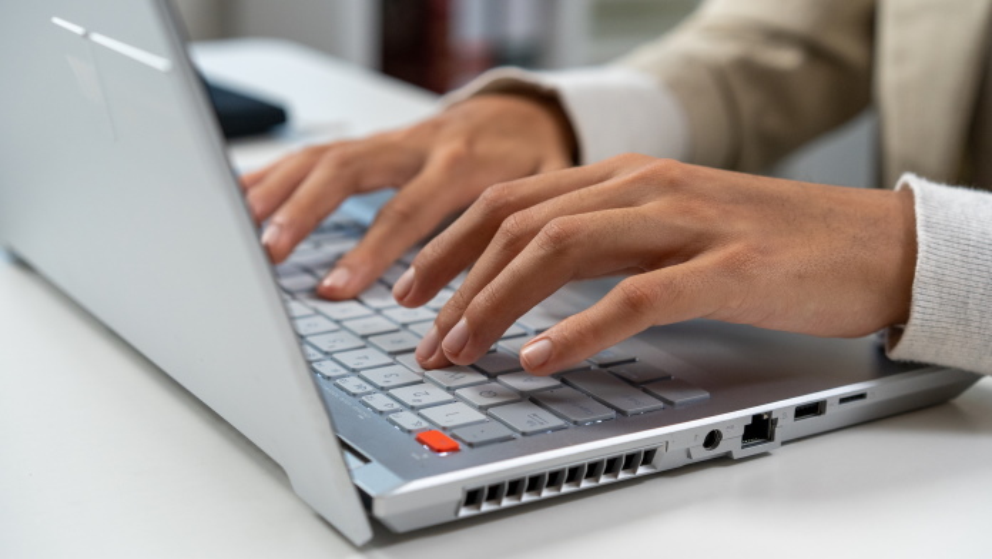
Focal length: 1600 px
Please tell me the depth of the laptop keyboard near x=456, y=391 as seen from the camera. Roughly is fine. 472 millimeters.
